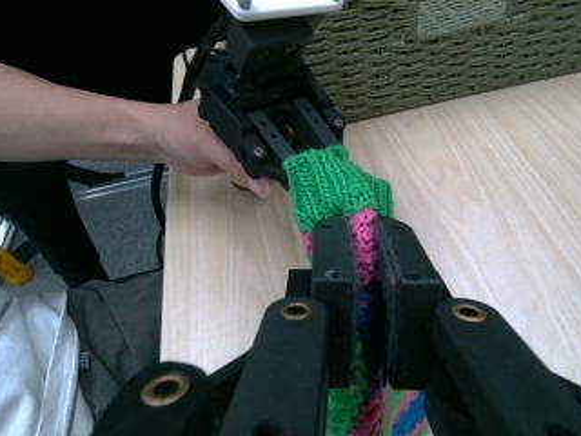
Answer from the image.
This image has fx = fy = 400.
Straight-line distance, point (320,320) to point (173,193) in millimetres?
333
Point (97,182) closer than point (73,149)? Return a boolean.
false
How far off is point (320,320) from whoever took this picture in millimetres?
67
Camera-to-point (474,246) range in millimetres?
281
